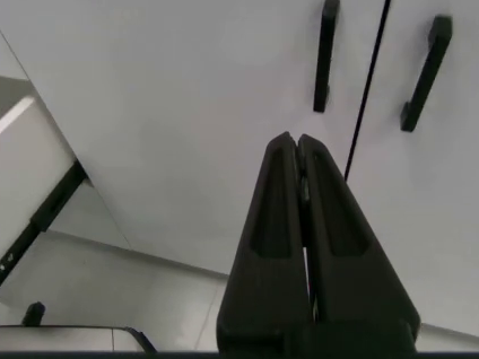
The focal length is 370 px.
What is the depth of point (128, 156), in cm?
52.1
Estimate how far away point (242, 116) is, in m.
0.403
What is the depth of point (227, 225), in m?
0.601
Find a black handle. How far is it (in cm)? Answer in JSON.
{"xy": [442, 29], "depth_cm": 26.1}
